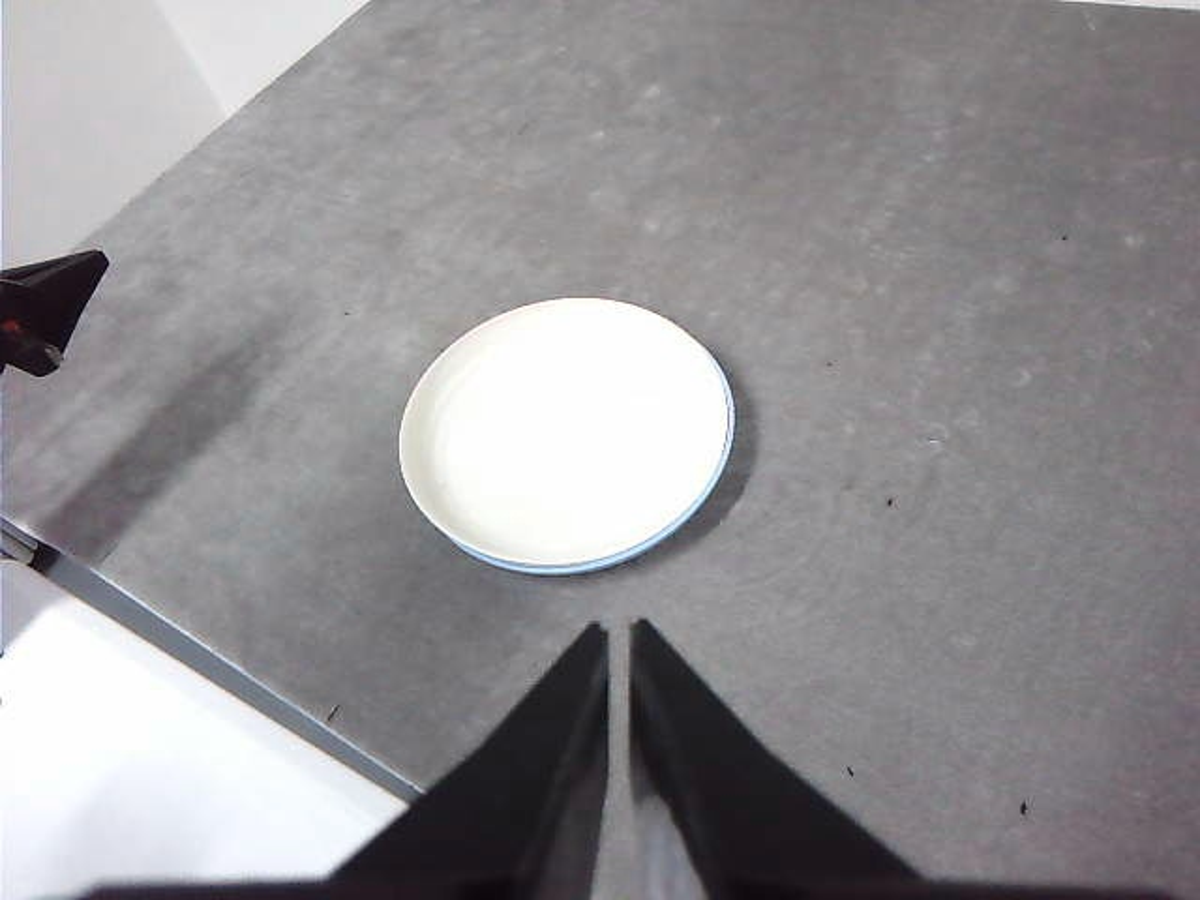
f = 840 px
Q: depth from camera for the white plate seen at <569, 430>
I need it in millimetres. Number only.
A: 535
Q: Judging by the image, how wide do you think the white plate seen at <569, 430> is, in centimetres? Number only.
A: 21.2
